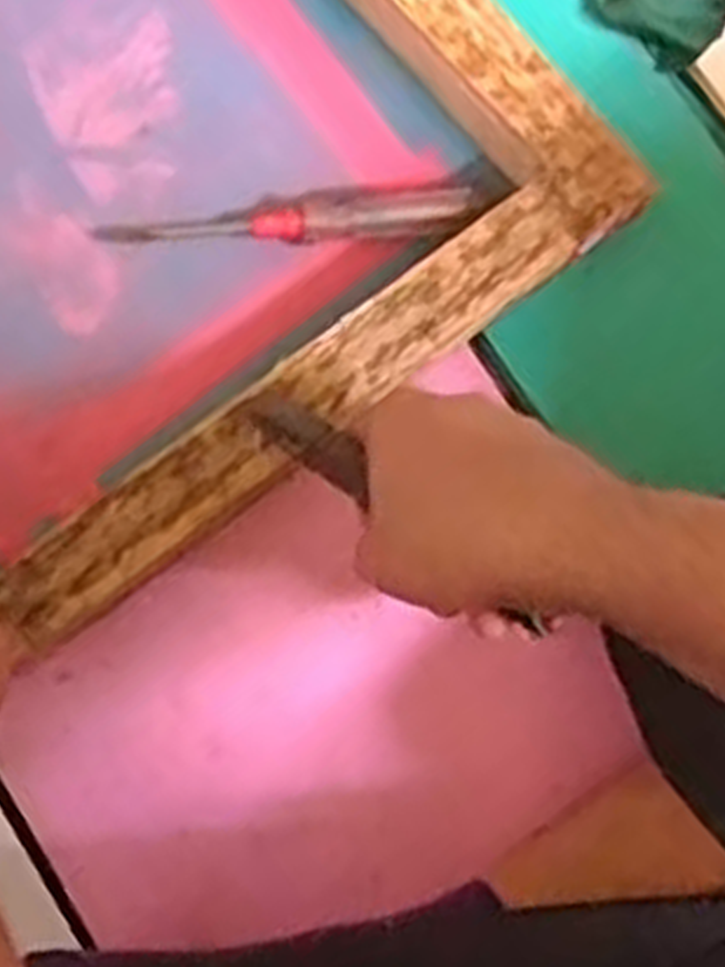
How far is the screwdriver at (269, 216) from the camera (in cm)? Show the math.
Opposite edges: (91, 231), (494, 203)
Physical span across the line of sight ≈ 18.0 cm
Span in the image = √((494 - 91)² + (231 - 203)²) = 404 px
Focal length ≈ 1450 px
Distance from the camera = focal length · physical span / span in the image = 1450 · 18.0 / 404 = 64.6 cm
